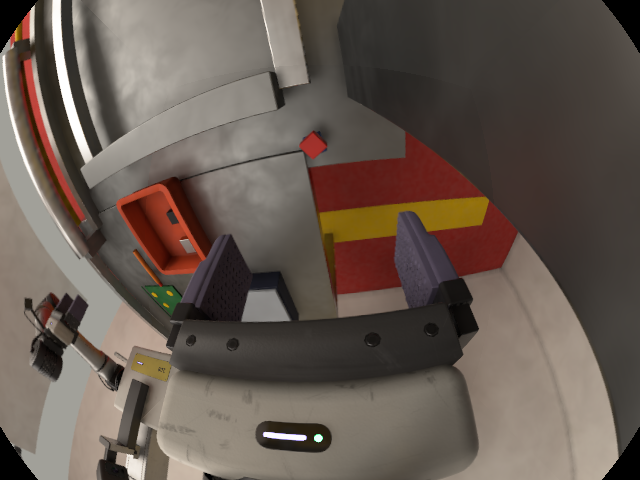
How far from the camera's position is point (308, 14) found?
20.0 centimetres

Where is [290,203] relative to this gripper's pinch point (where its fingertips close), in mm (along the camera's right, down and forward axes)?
(-51, -71, 268)

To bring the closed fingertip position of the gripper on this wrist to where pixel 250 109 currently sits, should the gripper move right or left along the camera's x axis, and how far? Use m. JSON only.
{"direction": "left", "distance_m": 0.079}

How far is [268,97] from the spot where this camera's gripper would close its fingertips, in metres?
0.195

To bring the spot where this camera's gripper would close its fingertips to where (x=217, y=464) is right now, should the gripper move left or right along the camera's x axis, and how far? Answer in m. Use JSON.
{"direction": "left", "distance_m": 0.024}

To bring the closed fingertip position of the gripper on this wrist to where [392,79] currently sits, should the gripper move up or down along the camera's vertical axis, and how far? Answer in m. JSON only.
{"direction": "up", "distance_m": 0.086}

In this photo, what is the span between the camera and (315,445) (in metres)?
0.036

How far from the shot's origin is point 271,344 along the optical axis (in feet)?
0.200

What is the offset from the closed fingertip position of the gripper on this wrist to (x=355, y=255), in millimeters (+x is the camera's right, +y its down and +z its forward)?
(269, 112, 1530)

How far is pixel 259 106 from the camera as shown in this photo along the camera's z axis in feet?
0.724

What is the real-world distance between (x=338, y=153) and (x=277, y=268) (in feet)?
0.968

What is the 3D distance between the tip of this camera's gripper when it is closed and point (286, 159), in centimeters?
25.9

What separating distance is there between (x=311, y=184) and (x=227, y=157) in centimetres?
15.8

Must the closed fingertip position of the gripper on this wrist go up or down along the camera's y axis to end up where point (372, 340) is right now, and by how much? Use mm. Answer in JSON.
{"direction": "down", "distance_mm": 24}

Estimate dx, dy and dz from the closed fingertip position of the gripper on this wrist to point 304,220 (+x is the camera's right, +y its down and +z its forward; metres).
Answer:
(-0.027, -0.042, 0.293)

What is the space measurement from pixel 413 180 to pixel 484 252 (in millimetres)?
1117

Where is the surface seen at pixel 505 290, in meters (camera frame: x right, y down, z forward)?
(1.790, 0.487, 1.592)

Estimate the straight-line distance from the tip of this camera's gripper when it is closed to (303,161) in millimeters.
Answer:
255

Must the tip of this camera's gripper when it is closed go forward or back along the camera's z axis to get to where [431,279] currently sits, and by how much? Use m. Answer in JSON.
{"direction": "back", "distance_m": 0.054}

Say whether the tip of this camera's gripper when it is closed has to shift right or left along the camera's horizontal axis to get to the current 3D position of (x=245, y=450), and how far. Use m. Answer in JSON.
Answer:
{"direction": "left", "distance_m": 0.016}
